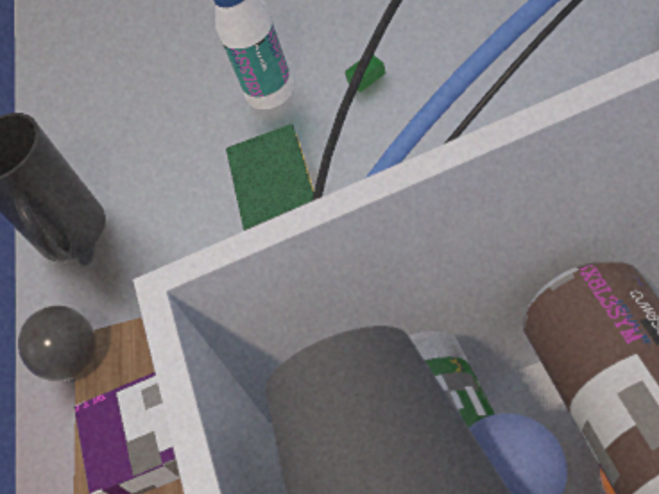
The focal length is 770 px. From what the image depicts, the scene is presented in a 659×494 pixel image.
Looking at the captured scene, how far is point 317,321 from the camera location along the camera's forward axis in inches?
14.50

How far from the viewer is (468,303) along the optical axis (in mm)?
403

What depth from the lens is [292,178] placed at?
59.0 centimetres

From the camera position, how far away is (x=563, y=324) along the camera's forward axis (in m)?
0.377

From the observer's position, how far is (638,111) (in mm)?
327

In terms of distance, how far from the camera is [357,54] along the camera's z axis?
68.4 centimetres

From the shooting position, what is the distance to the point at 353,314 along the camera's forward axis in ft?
1.227
